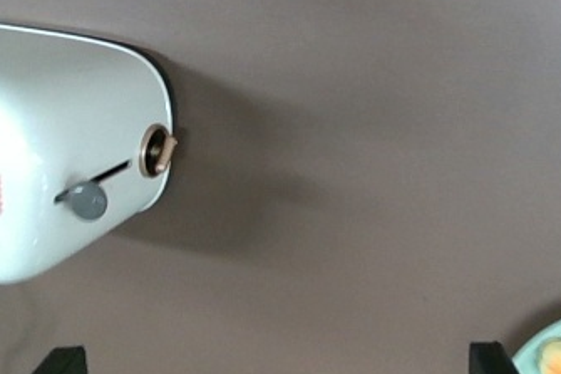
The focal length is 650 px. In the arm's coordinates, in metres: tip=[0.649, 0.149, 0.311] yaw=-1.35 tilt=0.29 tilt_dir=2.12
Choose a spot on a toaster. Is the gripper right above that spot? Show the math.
Toaster: at (59, 116)
Spot straight below the gripper: (435, 96)
Gap right in the picture ≈ -0.204 m
Gap up in the picture ≈ 0.007 m (measured parallel to the ground, though from here the point appears below the landing spot)
Picture right, in the arm's axes = (cos(yaw), sin(yaw)) = (cos(-1.35), sin(-1.35)) = (0.219, -0.976)
Picture up, in the arm's axes = (-sin(yaw), cos(yaw)) = (0.976, 0.219)
Move = gap right × picture right + gap up × picture up = -0.204 × (0.219, -0.976) + 0.007 × (0.976, 0.219) = (-0.038, 0.201) m
New position = tip + move = (0.649, 0.149) + (-0.038, 0.201) = (0.611, 0.350) m
Length of the move = √((-0.038)² + 0.201²) = 0.205 m
Lined up (within 0.02 m)? 0.205 ≥ 0.02, so no
